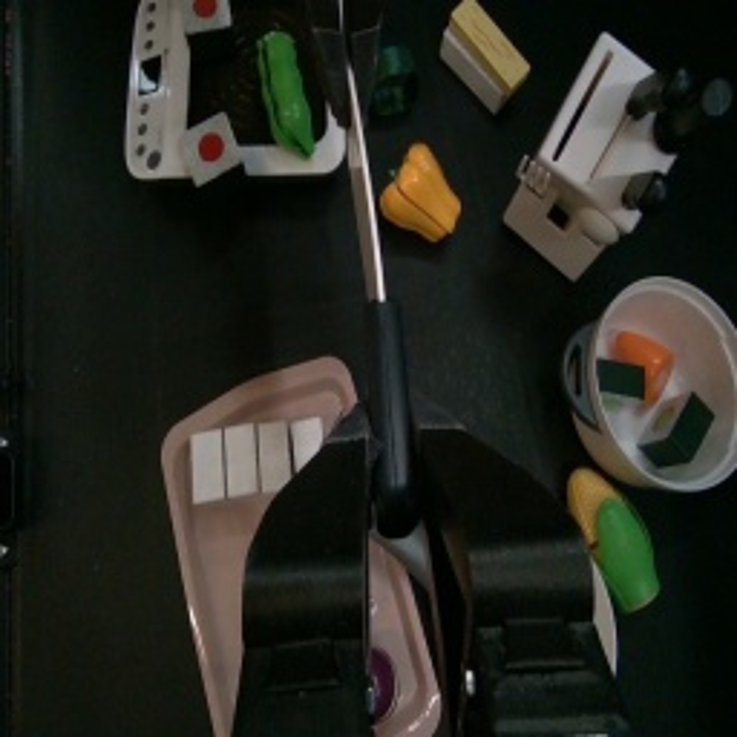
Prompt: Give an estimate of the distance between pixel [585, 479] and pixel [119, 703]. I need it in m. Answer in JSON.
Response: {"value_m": 0.355}

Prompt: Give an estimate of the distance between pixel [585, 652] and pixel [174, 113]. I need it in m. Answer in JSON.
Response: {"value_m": 0.405}

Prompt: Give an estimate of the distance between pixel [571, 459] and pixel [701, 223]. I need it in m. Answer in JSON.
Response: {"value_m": 0.209}

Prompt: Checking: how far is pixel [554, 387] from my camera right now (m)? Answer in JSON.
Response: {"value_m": 0.369}

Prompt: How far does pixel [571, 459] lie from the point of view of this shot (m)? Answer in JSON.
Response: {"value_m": 0.358}

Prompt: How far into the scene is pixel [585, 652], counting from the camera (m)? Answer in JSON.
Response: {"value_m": 0.073}

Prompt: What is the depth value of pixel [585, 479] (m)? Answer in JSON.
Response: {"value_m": 0.337}

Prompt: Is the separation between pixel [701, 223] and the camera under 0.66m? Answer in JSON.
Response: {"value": true}

